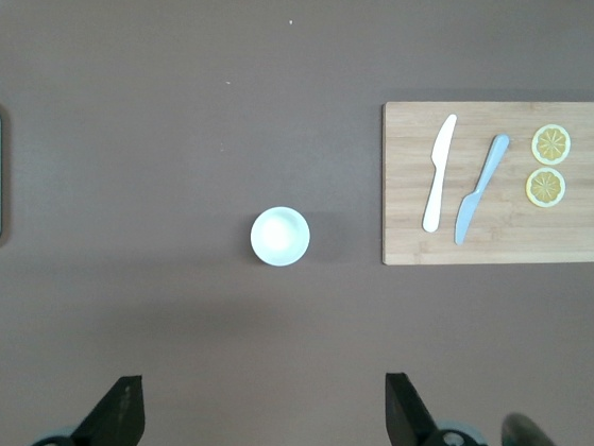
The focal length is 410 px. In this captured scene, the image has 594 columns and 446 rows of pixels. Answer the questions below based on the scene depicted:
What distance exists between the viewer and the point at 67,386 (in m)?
0.613

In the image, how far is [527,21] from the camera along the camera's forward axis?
61.4cm

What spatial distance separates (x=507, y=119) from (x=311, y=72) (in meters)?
0.295

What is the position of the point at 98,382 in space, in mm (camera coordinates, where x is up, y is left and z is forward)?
(-244, 303, 614)

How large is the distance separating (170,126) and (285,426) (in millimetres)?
487

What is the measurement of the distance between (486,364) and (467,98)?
409 millimetres

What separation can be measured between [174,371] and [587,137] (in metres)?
0.711

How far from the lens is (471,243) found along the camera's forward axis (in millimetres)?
612

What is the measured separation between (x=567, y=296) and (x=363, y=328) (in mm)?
322

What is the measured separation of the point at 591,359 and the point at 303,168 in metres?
0.541

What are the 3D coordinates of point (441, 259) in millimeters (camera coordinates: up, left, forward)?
(-54, -214, 610)

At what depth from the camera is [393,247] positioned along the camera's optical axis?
60.6 centimetres

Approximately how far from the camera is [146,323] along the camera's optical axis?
0.613 m

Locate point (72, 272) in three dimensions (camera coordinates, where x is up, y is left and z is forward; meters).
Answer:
(-0.074, 0.335, 0.606)

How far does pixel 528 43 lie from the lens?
616 mm

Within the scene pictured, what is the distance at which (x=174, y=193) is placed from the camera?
0.607 metres

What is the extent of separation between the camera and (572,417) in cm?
64.4

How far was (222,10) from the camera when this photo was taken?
1.960 feet
